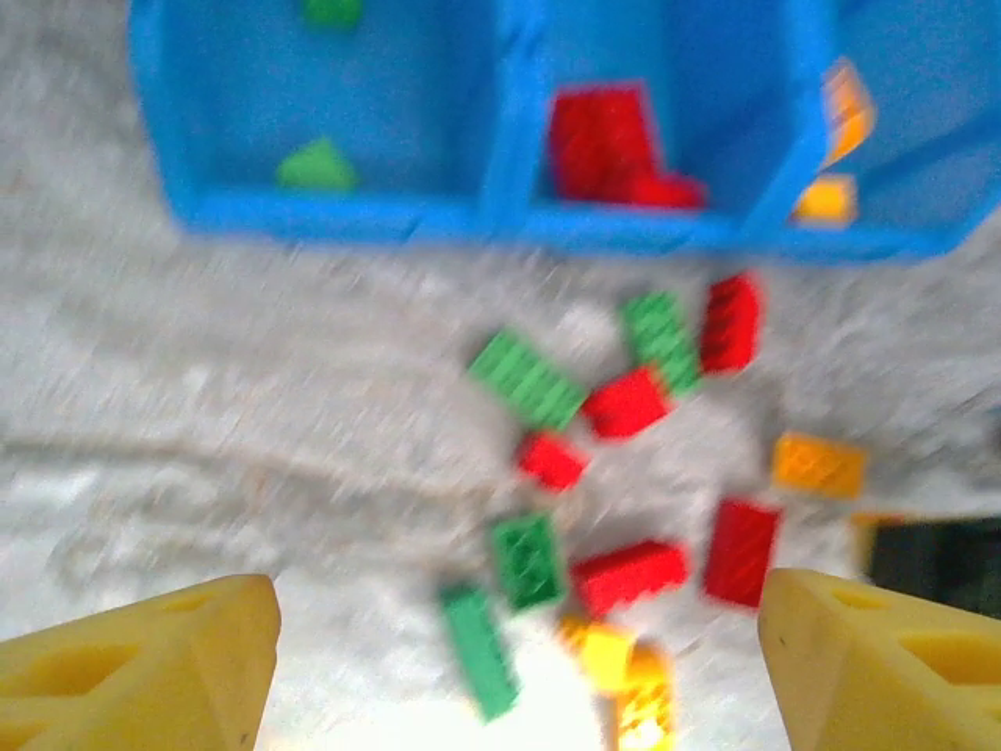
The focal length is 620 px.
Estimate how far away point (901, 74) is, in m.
0.42
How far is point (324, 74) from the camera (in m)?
0.35
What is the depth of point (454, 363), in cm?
35.6
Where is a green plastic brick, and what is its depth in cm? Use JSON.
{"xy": [543, 398], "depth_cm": 34.7}
